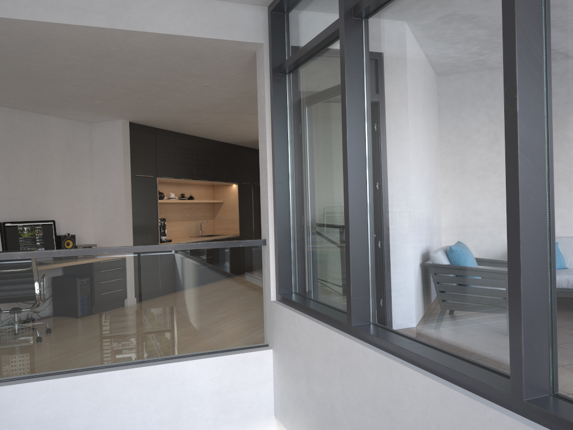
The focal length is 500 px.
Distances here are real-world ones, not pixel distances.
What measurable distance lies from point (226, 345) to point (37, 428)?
4.71 ft

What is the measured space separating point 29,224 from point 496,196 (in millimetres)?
5912

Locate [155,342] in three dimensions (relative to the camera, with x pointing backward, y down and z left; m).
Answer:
(-3.84, 0.99, 1.01)

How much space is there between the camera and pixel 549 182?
5.75 ft

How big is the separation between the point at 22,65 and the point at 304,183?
9.20 ft

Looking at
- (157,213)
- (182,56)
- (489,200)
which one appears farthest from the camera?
(157,213)

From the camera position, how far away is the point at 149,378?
372cm

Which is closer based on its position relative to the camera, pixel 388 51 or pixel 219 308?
pixel 388 51

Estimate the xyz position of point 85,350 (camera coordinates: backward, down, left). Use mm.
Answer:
(-3654, 995, 1481)

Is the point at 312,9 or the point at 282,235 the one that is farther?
the point at 282,235

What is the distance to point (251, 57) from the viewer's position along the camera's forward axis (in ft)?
14.5

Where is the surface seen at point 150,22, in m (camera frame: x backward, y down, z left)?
(-3.72, -1.44, 1.02)

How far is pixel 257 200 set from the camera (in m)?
11.0

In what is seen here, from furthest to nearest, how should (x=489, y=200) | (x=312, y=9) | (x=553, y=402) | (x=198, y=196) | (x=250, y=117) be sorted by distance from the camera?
(x=198, y=196)
(x=250, y=117)
(x=312, y=9)
(x=489, y=200)
(x=553, y=402)

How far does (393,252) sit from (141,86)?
12.2 ft

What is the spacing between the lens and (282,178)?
4.04 metres

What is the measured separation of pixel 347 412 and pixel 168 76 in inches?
142

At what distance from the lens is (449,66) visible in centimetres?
222

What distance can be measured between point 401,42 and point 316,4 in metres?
1.16

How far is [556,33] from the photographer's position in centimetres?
171

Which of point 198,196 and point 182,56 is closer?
point 182,56

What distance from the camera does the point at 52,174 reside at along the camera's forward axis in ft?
22.1

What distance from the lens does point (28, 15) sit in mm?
3421
